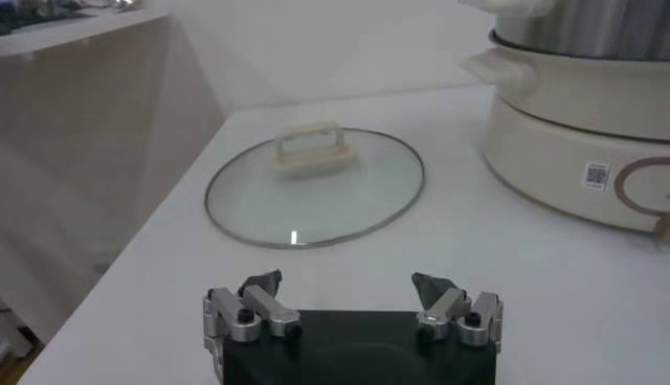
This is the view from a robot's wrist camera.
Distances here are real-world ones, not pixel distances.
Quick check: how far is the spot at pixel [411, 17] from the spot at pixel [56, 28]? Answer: Close to 0.526 metres.
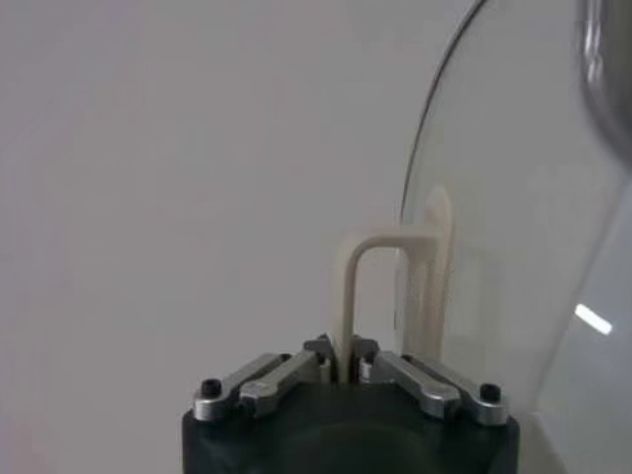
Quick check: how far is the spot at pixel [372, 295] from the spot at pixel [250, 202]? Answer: Close to 0.202 metres.
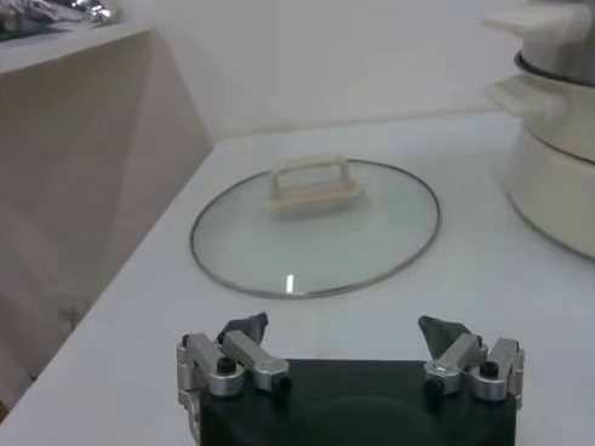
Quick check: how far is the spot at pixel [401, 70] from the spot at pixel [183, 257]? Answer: Close to 0.463 metres.
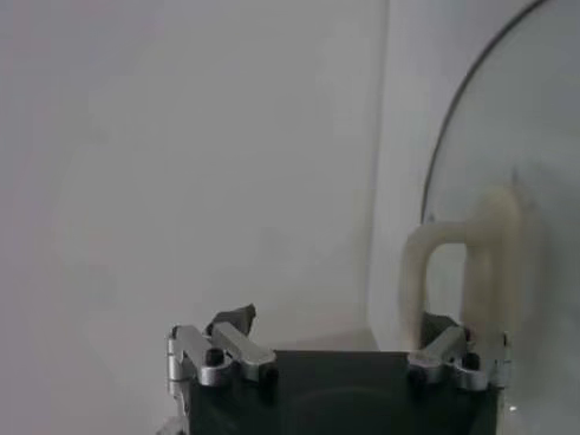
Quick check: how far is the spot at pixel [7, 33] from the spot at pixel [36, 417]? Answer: Close to 0.480 metres.
